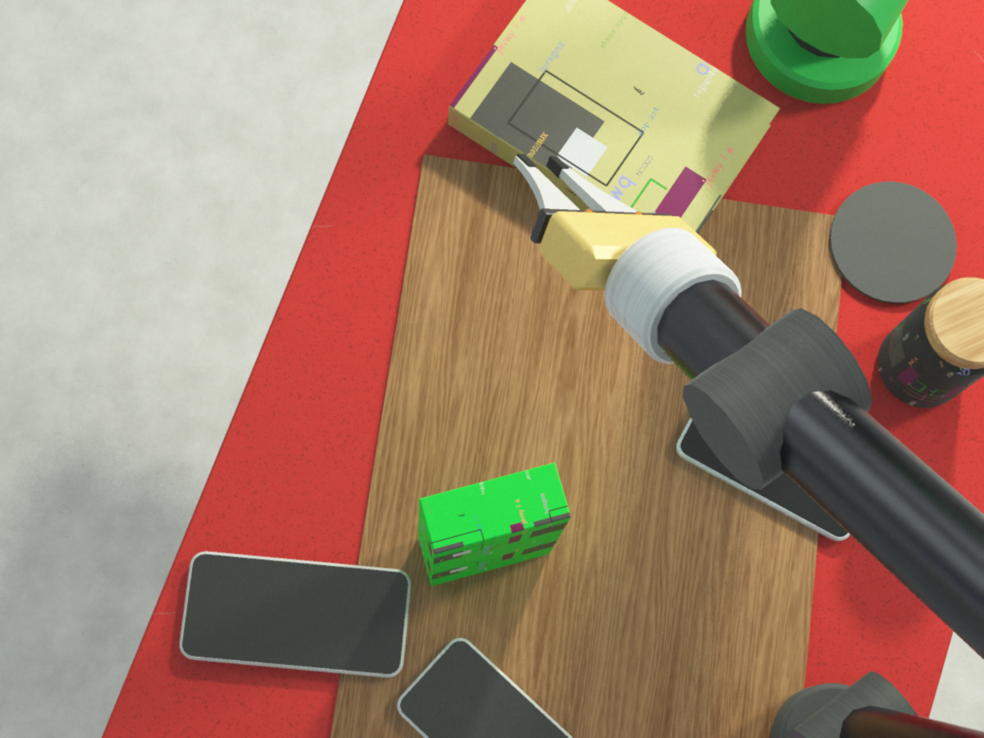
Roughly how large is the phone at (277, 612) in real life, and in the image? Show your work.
True size: about 15.9 cm
Edge pixels: (184, 604), (407, 625)
Size in pixels = sqrt((407 - 184)^2 + (625 - 604)^2) = 224 px
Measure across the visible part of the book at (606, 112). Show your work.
True size: about 20.9 cm
Edge pixels: (495, 43), (727, 188)
Size in pixels = sqrt((727 - 495)^2 + (188 - 43)^2) = 274 px
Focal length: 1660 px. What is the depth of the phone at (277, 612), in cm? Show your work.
Distance = focal length * true size / size in pixels = 1660 * 15.9 / 224 = 117.8 cm
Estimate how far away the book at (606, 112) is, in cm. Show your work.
Distance = focal length * true size / size in pixels = 1660 * 20.9 / 274 = 126.6 cm
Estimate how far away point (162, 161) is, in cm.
215.7
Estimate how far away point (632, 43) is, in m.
1.272
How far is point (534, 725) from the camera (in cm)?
117.0
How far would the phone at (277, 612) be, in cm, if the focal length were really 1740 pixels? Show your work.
Distance = focal length * true size / size in pixels = 1740 * 15.9 / 224 = 123.5 cm
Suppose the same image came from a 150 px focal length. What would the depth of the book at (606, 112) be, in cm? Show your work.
Distance = focal length * true size / size in pixels = 150 * 20.9 / 274 = 11.4 cm
